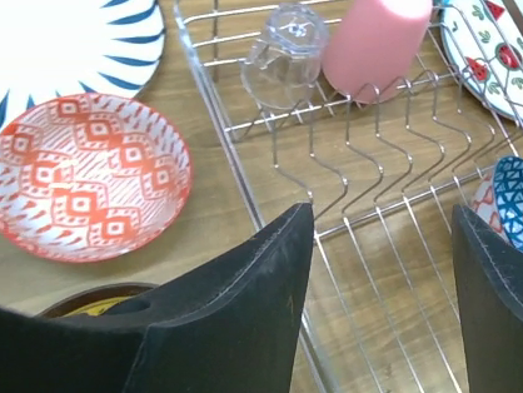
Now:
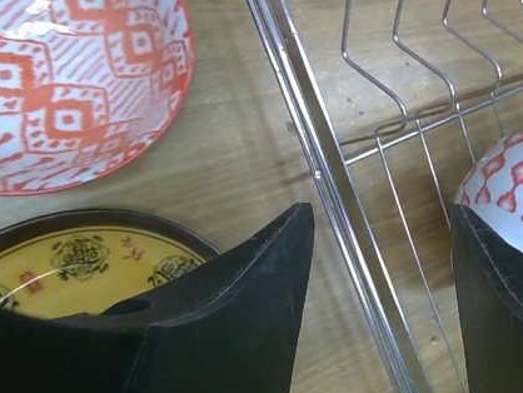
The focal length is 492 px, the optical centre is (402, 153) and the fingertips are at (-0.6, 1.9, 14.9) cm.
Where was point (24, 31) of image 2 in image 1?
[94, 177]
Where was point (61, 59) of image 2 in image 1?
[114, 192]
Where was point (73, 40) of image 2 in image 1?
[122, 180]
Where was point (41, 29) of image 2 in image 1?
[104, 175]
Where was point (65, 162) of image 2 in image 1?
[111, 249]
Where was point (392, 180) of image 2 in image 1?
[330, 267]
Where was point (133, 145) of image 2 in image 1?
[153, 232]
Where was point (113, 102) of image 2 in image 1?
[143, 215]
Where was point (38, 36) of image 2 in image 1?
[102, 179]
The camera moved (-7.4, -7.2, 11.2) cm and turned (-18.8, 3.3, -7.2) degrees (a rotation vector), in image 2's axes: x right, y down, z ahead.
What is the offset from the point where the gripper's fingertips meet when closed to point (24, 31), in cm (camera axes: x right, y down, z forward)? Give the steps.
Match in image 1: (94, 177)
Lens distortion: small
Corrected for the turn = (94, 177) rotated by (18.8, -3.3, 7.2) degrees = (45, -36)
Disparity in y = -36 − 31 = -67 px
Pixels from centre = -36 − 153 = -189 px
Depth = (focal length × move down − pixels from centre × move ahead) ÷ disparity = (492 × (-7.2) − (-189) × 11.2) ÷ (-67) = (-3542.4 − (-2116.8)) ÷ (-67) = -1425.6 ÷ (-67) = 21.3 cm
Right of the camera ≈ -16.7 cm
Down from the camera ≈ -5.3 cm
From the fingertips = (right, down, depth) − fingertips = (-16.7, -5.3, 21.3) − (-0.6, 1.9, 14.9) = (-16.1, -7.2, 6.4) cm
Would closing now pinch that exact spot? no
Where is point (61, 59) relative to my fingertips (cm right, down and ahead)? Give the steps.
Match in image 1: (114, 192)
Lens distortion: small
Corrected for the turn = (114, 192) rotated by (18.8, -3.3, 7.2) degrees = (69, -16)
Disparity in y = -16 − 59 = -75 px
Pixels from centre = -16 − 153 = -169 px
Depth = (focal length × move down − pixels from centre × move ahead) ÷ disparity = (492 × (-7.2) − (-169) × 11.2) ÷ (-75) = (-3542.4 − (-1892.8)) ÷ (-75) = -1649.6 ÷ (-75) = 22.0 cm
Right of the camera ≈ -15.5 cm
Down from the camera ≈ -4.3 cm
From the fingertips = (right, down, depth) − fingertips = (-15.5, -4.3, 22.0) − (-0.6, 1.9, 14.9) = (-14.9, -6.2, 7.1) cm
Would closing now pinch that exact spot? no
